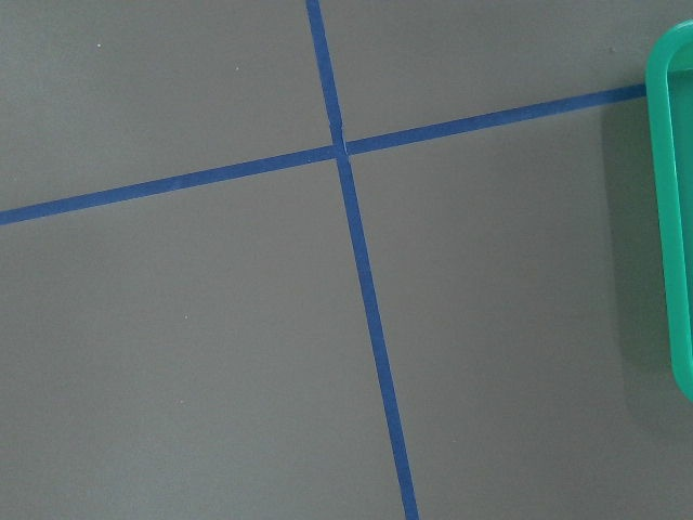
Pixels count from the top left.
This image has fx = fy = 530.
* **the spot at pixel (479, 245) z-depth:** 40.1 cm
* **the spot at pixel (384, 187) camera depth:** 40.1 cm
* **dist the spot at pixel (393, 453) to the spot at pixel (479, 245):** 17.2 cm
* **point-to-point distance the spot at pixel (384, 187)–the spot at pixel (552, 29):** 17.2 cm
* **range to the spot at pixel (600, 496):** 40.6 cm
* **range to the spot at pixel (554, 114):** 39.7 cm
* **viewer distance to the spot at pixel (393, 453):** 40.6 cm
